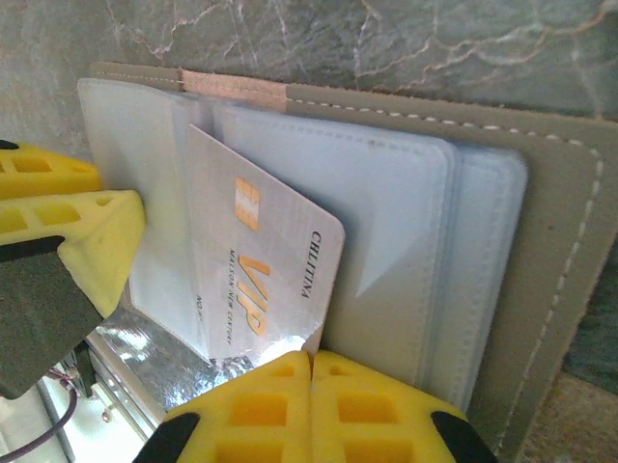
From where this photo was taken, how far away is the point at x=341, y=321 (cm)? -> The point at x=341, y=321 sits about 8.4 cm away.
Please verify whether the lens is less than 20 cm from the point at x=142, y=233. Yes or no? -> yes
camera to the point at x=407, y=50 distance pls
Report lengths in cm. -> About 6.4 cm from the camera.
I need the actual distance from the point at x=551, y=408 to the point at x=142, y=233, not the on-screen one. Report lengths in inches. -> ~5.1 in
